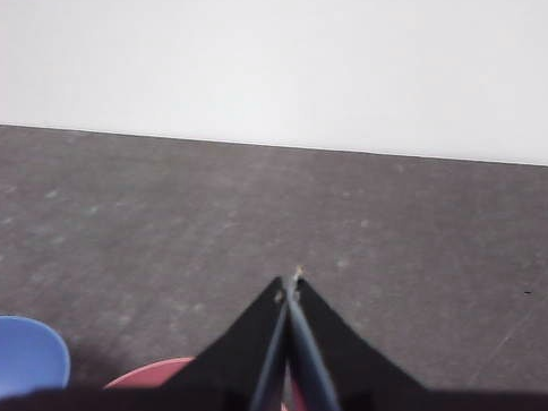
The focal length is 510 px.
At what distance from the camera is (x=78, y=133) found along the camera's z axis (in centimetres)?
87.1

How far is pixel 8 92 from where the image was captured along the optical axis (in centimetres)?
87.5

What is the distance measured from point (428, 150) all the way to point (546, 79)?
18.1cm

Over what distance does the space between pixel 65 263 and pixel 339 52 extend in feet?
1.483

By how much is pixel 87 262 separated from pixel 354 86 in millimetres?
433

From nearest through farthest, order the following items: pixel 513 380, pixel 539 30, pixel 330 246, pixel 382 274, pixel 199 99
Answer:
1. pixel 513 380
2. pixel 382 274
3. pixel 330 246
4. pixel 539 30
5. pixel 199 99

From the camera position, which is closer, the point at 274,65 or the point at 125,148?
the point at 274,65

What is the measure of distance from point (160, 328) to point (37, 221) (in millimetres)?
265

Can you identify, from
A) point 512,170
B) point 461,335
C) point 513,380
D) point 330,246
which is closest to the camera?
point 513,380

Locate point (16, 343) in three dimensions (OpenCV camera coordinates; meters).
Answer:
(-0.198, 0.106, 0.405)

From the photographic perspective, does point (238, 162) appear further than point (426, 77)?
Yes

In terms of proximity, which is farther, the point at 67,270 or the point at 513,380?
the point at 67,270

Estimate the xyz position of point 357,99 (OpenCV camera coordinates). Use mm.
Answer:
(123, -158, 748)

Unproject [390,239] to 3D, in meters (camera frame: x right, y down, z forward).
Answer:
(0.135, 0.040, 0.592)

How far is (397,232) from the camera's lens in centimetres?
60.3

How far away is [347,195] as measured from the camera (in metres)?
0.677

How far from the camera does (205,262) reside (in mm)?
567

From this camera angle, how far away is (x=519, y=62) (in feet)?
2.204

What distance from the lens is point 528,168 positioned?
2.380 ft

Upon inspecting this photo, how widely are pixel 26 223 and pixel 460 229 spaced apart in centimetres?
52.7

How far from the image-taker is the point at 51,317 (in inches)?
19.78

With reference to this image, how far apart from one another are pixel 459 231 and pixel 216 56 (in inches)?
16.89

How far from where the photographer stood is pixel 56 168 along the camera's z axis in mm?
766
